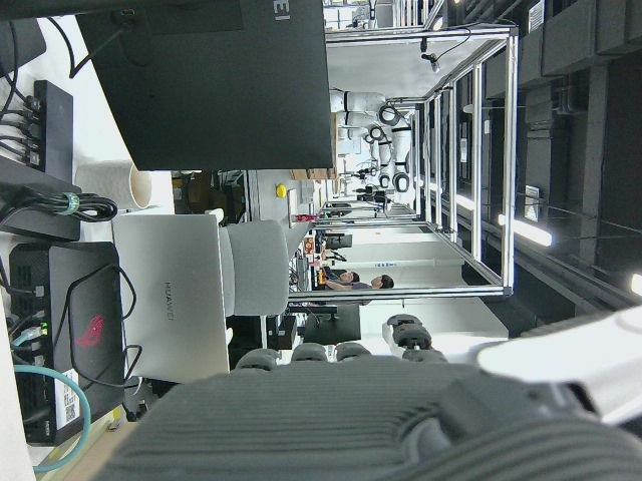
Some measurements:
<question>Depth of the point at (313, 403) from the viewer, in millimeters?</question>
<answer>The depth is 89 mm.</answer>
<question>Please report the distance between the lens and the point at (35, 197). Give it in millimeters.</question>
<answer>Its depth is about 567 mm.</answer>
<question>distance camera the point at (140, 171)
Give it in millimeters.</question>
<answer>Around 778 mm.</answer>
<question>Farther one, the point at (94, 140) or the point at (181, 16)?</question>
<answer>The point at (94, 140) is farther.</answer>
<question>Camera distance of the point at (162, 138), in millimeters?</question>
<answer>722 mm, roughly.</answer>
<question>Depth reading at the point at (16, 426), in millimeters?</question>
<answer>I'd estimate 487 mm.</answer>
